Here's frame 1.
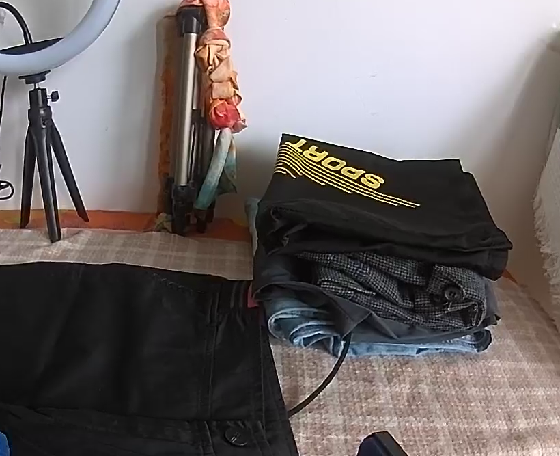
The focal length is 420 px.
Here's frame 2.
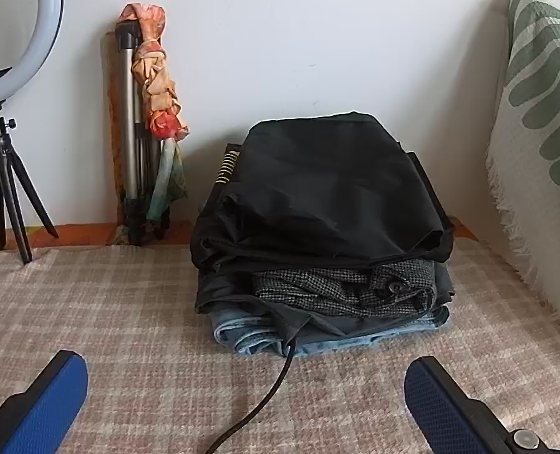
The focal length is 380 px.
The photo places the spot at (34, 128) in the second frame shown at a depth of 0.48 metres.
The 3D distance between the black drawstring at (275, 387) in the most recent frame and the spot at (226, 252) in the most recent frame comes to 0.12 metres.
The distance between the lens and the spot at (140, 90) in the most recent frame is 0.43 metres.
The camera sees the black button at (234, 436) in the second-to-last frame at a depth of 0.25 metres.
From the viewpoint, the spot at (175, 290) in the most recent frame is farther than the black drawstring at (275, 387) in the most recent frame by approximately 0.13 metres.
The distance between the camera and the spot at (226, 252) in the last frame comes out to 0.30 metres.
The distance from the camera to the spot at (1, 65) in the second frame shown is 0.42 metres.
